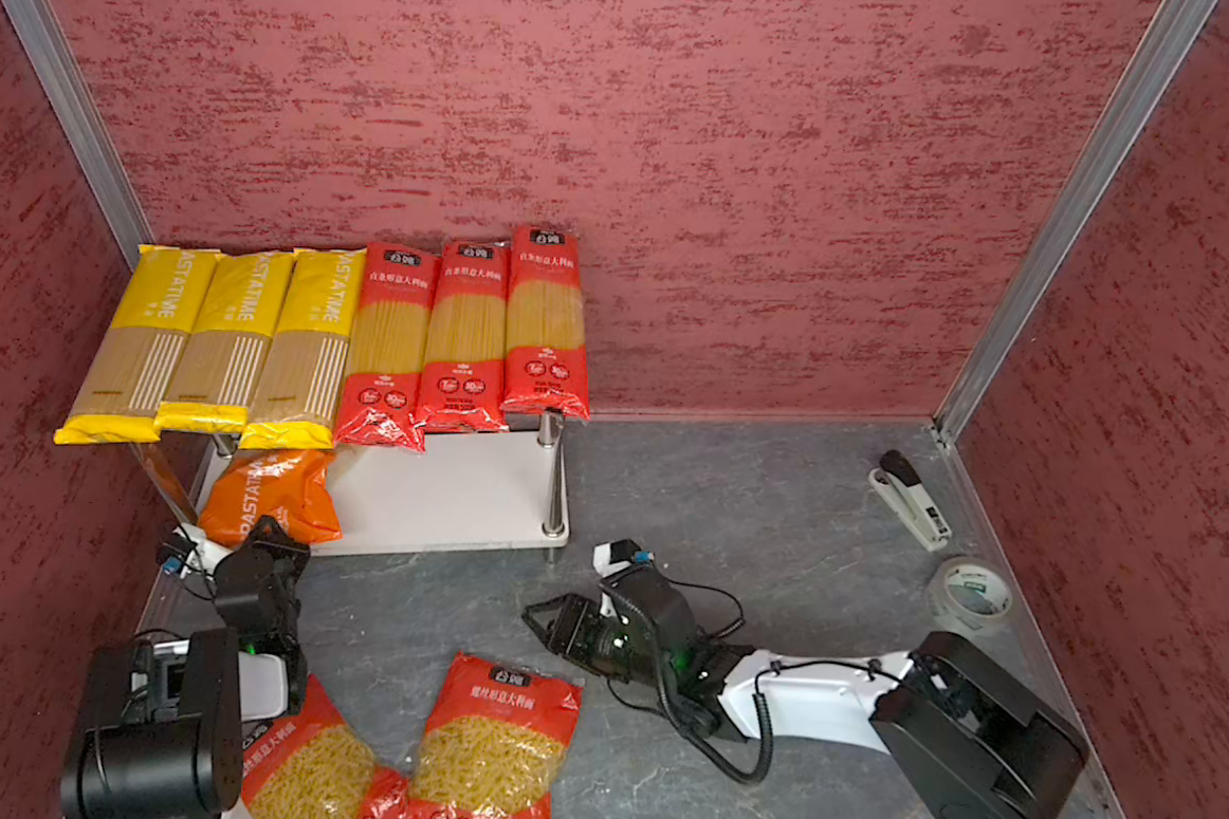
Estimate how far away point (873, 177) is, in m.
0.945
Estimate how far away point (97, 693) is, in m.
0.510
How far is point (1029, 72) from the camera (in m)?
0.855
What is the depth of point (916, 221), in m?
0.995
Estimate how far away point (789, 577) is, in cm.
105.2
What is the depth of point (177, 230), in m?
1.013
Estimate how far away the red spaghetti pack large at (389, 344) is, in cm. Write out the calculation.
Endpoints: (347, 342), (431, 347)
Physical size ≈ 8.6 cm
Apparent size = √((431 - 347)² + (347 - 342)²) = 84 px
Focal length ≈ 770 px
Depth = focal length × physical size / apparent size = 770 × 8.6 / 84 = 78.8 cm
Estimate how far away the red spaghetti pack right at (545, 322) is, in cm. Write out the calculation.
Endpoints: (506, 322), (584, 322)
Physical size ≈ 8.4 cm
Apparent size = 584 - 506 = 78 px
Depth = focal length × physical size / apparent size = 770 × 8.4 / 78 = 82.9 cm
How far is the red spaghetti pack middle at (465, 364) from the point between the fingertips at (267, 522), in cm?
36.4
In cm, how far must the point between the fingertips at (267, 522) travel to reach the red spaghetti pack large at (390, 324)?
31.5
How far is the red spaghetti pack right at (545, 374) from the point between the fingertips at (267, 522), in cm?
42.1
